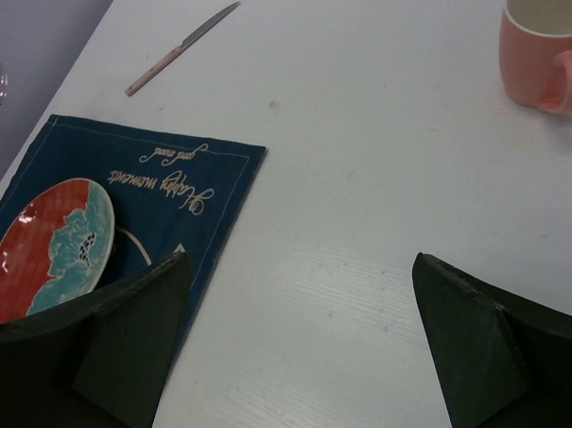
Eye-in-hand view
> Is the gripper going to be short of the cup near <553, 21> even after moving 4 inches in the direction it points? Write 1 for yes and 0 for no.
1
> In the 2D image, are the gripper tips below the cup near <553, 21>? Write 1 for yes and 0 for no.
1.
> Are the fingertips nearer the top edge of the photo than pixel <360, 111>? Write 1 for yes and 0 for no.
0.
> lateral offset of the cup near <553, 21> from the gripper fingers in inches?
Right by 8.4 inches.
